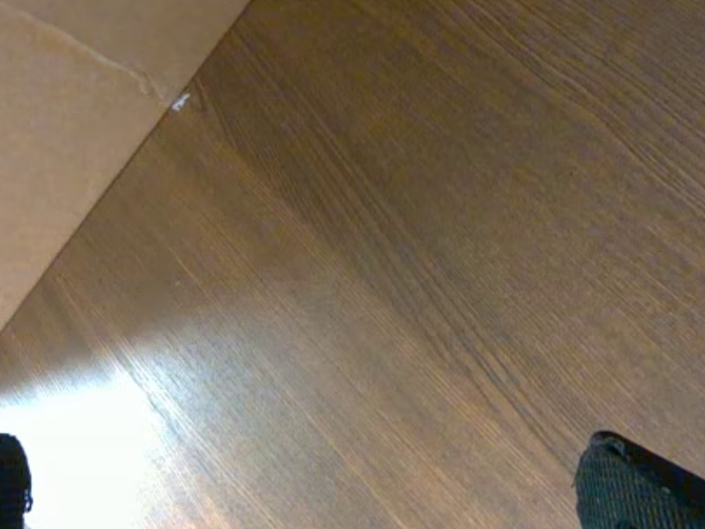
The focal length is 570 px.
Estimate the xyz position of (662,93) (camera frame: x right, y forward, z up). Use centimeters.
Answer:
(18.6, 35.2, 10.3)

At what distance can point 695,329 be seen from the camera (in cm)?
34.1

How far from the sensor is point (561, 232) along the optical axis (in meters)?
0.37

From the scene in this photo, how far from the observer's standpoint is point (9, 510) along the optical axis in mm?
86

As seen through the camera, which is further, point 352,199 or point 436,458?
point 352,199

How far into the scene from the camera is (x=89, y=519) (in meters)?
0.48

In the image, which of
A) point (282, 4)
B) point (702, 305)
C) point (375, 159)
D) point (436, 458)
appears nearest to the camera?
point (702, 305)

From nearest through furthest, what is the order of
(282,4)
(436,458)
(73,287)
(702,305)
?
(702,305) → (436,458) → (282,4) → (73,287)

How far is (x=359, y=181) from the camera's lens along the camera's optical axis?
41.1 centimetres

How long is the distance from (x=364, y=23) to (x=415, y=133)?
9.4 centimetres

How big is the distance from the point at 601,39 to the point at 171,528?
47.6cm

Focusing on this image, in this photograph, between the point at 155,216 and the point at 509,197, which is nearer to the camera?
the point at 509,197

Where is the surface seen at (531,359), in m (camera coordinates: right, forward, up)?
(0.113, 0.368, -0.060)

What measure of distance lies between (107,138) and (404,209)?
246 millimetres

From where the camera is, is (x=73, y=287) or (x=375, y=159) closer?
(x=375, y=159)

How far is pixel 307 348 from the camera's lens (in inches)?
16.44

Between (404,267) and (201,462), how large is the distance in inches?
8.87

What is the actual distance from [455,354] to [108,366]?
29.6 cm

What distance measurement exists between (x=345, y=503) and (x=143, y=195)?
296 millimetres

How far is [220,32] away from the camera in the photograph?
0.45 metres

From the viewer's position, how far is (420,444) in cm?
38.8

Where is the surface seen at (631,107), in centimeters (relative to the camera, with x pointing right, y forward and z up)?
(17.0, 35.7, 9.7)

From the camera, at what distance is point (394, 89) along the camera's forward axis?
406mm
